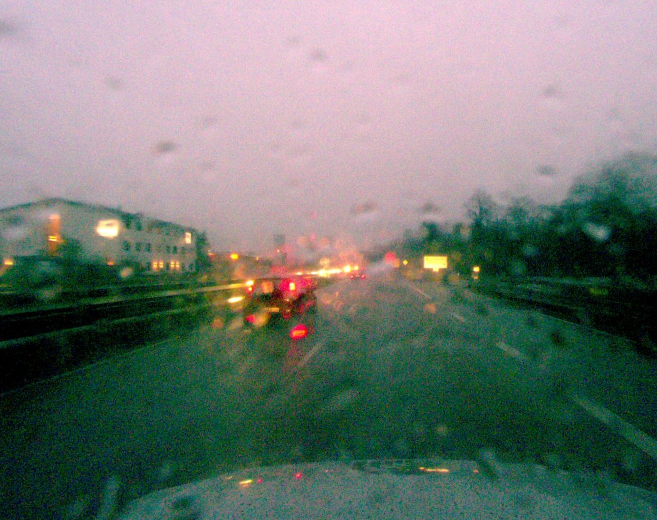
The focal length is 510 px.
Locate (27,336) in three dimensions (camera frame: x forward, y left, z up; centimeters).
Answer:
(924, 499, -127)

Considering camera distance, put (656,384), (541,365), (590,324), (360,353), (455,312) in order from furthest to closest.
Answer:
(455,312) → (590,324) → (360,353) → (541,365) → (656,384)

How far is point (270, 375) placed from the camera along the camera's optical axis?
24.8ft

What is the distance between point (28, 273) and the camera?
4766 centimetres

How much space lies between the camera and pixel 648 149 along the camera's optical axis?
34.8 meters

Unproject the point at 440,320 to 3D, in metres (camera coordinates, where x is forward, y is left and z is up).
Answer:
(65.16, -14.71, -7.83)

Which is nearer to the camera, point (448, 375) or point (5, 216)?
point (448, 375)

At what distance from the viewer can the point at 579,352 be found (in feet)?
28.9

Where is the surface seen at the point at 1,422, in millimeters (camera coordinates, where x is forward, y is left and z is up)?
(5853, 3420, -1706)

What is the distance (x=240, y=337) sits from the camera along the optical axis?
12.8 meters

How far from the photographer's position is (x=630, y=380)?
6.72 metres

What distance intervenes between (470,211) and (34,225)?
189 feet

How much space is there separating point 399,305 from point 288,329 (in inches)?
2159

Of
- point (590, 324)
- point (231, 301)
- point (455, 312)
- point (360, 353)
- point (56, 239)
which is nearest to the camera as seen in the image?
point (360, 353)

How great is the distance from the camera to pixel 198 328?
12426 mm

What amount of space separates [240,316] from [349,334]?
2.97 meters

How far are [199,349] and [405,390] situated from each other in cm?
529

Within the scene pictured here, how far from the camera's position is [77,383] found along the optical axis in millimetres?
7470

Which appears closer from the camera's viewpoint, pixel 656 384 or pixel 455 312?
pixel 656 384

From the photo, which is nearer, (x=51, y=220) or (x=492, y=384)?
(x=492, y=384)

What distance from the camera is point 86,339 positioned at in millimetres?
11391

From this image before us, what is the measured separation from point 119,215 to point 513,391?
73.0 m

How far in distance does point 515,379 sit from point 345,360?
9.53 ft
